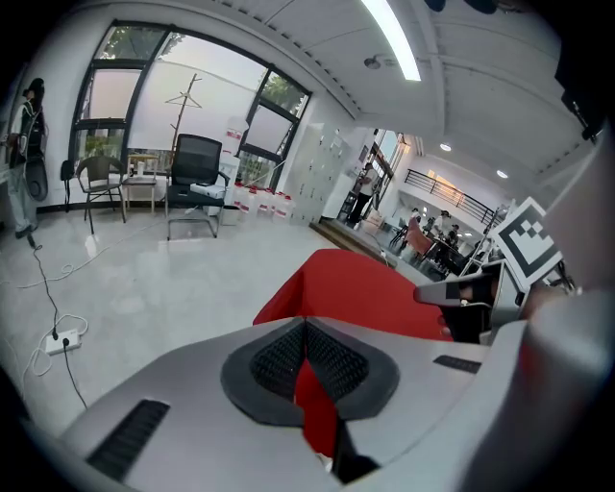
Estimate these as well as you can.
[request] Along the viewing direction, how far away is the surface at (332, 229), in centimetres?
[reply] Around 293.7 cm.
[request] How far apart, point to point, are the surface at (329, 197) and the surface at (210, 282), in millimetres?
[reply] Around 2627 mm.
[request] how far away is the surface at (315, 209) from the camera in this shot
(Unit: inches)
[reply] Around 110.7 in.
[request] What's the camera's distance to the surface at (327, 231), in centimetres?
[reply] Around 280.7 cm.
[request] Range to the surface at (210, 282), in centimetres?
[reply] Around 94.0 cm.
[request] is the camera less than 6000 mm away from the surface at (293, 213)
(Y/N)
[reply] Y.
